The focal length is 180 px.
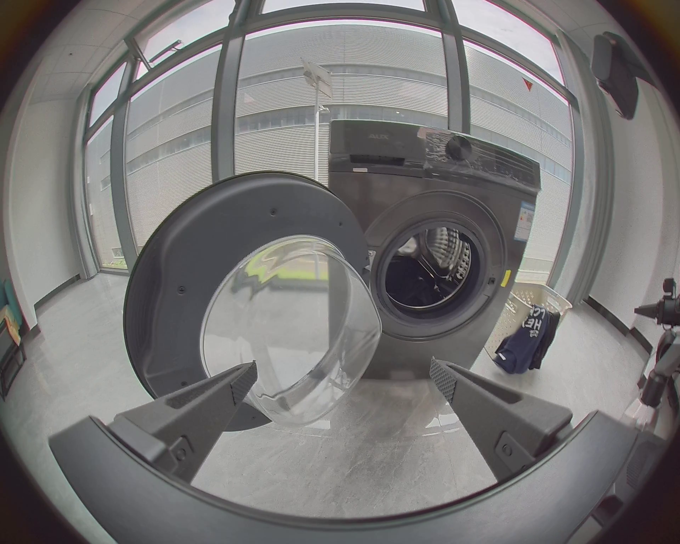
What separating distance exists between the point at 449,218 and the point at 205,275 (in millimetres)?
490

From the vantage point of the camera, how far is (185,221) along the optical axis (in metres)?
0.136

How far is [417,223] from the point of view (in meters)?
0.413

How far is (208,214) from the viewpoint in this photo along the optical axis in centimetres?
14.8

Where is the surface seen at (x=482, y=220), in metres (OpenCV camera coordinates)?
(0.366, -0.131, 0.389)

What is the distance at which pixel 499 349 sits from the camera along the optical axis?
0.608 metres

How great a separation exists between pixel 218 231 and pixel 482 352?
3.673 ft

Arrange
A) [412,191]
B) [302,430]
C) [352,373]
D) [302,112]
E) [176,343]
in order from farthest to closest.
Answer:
[302,112]
[302,430]
[412,191]
[352,373]
[176,343]

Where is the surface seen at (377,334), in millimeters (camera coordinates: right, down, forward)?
(69, 114, 321)

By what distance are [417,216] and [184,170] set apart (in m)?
1.592

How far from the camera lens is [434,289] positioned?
626 mm

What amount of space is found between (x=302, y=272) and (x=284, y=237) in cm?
5.3

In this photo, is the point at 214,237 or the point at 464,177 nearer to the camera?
the point at 214,237

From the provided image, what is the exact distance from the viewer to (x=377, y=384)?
0.647m

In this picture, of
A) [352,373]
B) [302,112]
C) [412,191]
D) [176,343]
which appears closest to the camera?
[176,343]

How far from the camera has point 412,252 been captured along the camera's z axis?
0.731m

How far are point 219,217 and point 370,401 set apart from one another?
0.714 metres

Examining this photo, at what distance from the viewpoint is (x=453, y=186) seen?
0.362 metres

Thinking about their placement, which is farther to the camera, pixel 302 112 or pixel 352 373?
pixel 302 112

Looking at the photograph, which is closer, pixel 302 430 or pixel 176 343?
pixel 176 343

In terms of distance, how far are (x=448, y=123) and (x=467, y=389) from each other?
141.2 centimetres

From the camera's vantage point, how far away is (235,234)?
17.6 cm

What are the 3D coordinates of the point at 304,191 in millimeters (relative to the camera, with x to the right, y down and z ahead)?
(-46, -105, 227)
